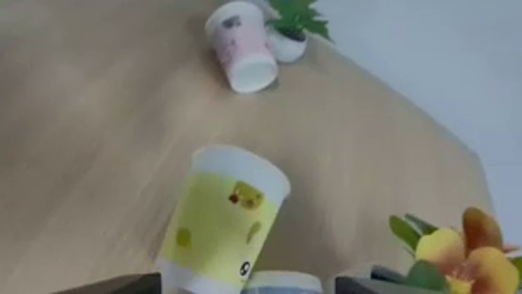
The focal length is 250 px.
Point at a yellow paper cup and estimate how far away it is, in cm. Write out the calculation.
Pixel: (232, 197)
Endpoints: (177, 207), (264, 238)
Apparent size = √((264 − 177)² + (238 − 207)²) = 92 px
True size ≈ 5.6 cm
Distance from the camera = focal length × true size / apparent size = 250 × 5.6 / 92 = 15.2 cm
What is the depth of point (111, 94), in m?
0.226
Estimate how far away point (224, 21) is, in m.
0.262
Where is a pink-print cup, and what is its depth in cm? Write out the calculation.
Pixel: (235, 36)
Endpoints: (219, 58), (264, 37)
Apparent size = √((264 − 219)² + (58 − 37)²) = 50 px
True size ≈ 5.4 cm
Distance from the camera = focal length × true size / apparent size = 250 × 5.4 / 50 = 27.0 cm
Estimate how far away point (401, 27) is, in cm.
41.0
